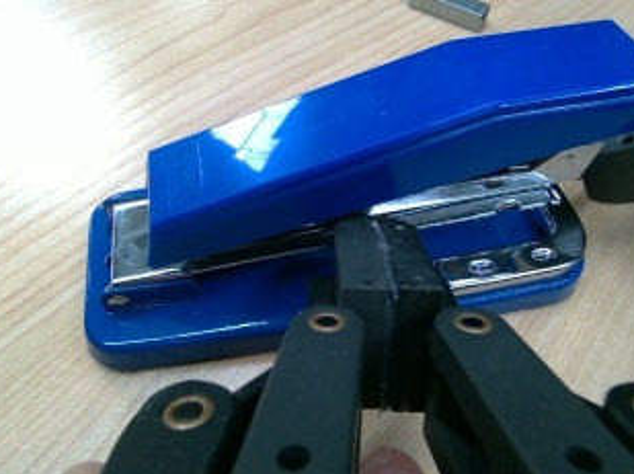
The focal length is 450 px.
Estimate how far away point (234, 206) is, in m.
0.085
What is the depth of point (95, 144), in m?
0.149
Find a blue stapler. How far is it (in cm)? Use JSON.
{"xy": [440, 140], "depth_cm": 8.2}
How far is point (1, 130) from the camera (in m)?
0.149
